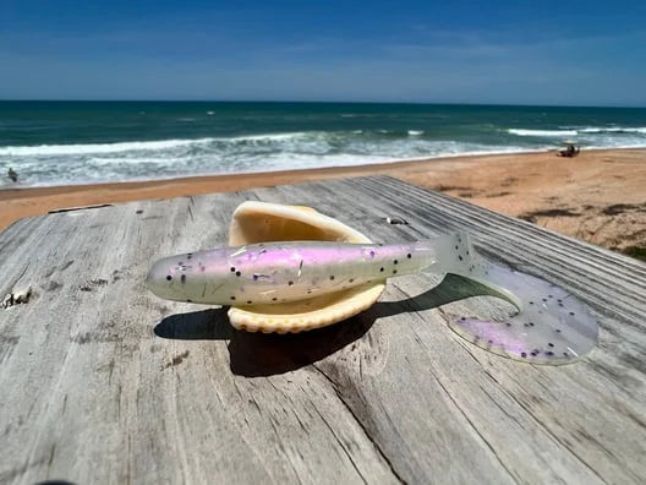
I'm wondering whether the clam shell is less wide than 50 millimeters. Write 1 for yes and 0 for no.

1

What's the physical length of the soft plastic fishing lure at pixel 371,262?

92 millimeters.

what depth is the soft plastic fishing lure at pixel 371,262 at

114 millimeters.

